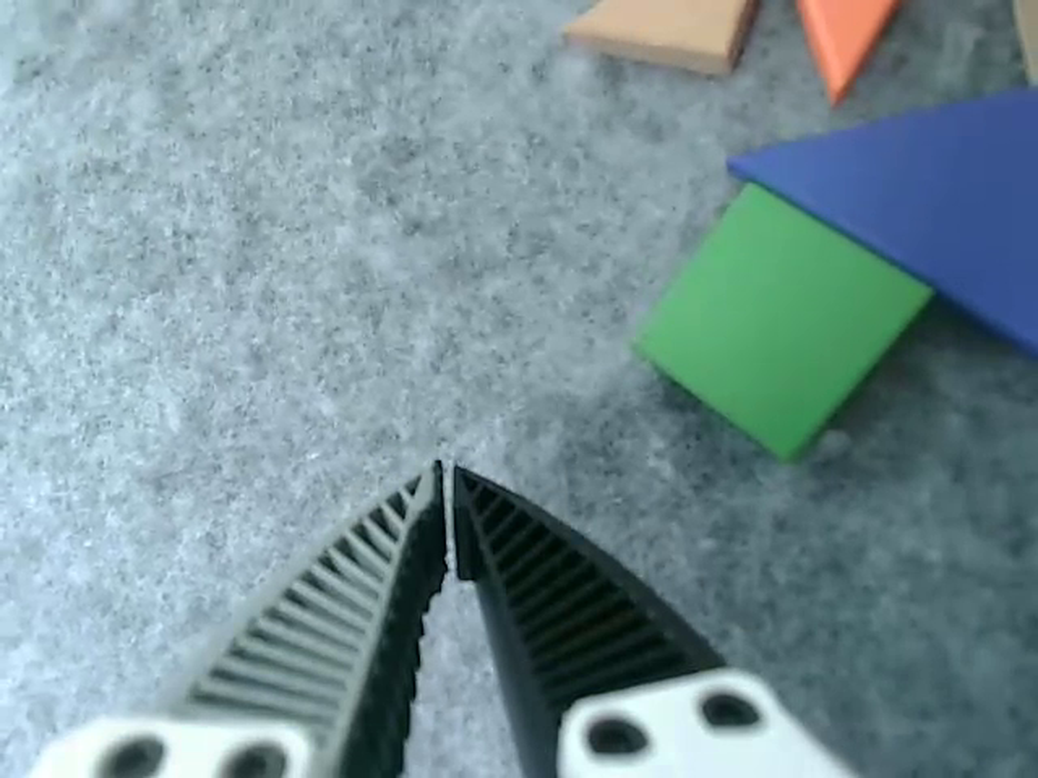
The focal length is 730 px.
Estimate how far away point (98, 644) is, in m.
0.186
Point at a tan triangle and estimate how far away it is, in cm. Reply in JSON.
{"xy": [665, 29], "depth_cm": 13.9}
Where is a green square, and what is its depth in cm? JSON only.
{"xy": [779, 316], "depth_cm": 12.5}
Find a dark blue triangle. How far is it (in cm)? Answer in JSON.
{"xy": [925, 195], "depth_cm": 11.9}
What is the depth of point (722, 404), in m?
0.128
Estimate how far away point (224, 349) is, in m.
0.180
